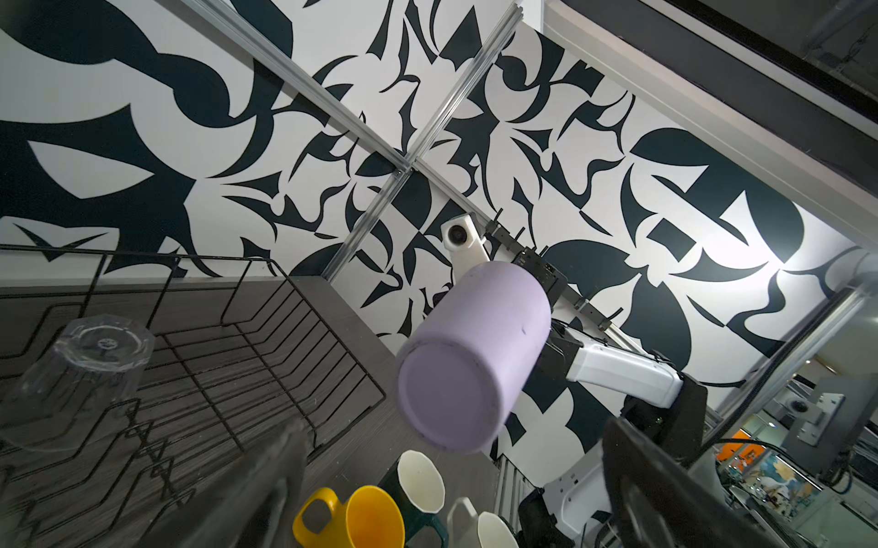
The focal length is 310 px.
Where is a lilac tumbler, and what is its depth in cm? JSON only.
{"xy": [483, 328], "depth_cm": 16.0}
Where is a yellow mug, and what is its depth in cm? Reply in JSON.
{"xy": [367, 524], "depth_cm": 39.0}
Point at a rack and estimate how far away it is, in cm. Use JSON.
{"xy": [251, 366], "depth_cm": 52.2}
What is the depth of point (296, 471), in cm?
9.1
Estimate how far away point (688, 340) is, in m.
0.75
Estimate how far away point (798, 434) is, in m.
0.66
